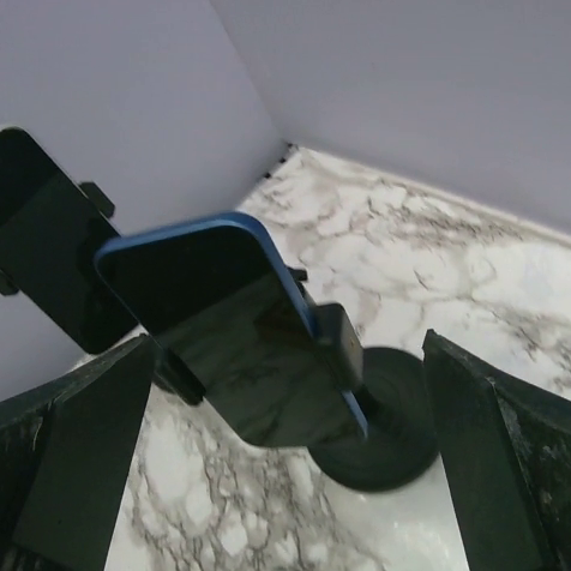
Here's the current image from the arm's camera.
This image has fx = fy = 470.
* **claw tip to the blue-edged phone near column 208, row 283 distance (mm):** 44
